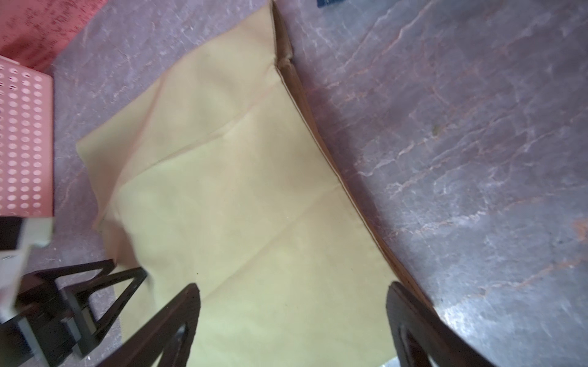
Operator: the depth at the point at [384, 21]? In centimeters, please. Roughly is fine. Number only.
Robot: 18
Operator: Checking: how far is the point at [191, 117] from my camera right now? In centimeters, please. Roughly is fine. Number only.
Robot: 23
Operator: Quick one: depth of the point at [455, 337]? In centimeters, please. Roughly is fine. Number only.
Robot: 6
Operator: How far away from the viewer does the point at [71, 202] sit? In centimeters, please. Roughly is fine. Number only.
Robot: 39
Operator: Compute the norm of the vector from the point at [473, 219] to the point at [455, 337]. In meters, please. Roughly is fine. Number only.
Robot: 0.12
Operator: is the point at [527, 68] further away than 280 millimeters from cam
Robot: no
